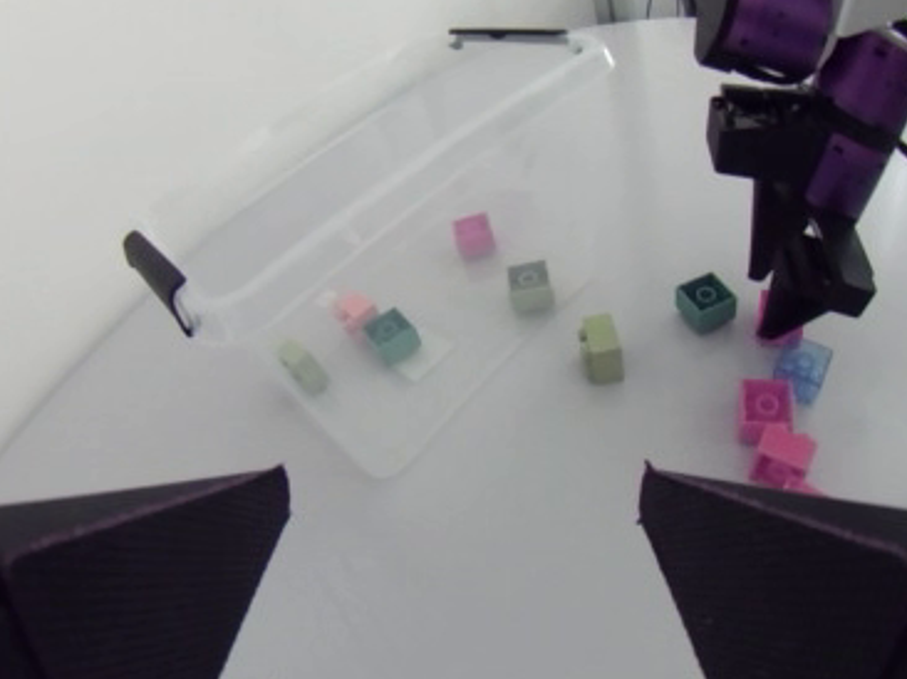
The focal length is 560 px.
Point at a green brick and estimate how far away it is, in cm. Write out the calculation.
Pixel: (598, 333)
Endpoints: (595, 315), (605, 383)
Apparent span = √((605 - 595)² + (383 - 315)²) = 69 px
Real span ≈ 4.3 cm
Distance = focal length · real span / apparent span = 560 · 4.3 / 69 = 34.9 cm
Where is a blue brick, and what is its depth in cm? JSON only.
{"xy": [801, 363], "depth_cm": 29.2}
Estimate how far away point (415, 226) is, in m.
0.276
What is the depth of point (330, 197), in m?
0.397
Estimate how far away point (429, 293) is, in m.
0.305
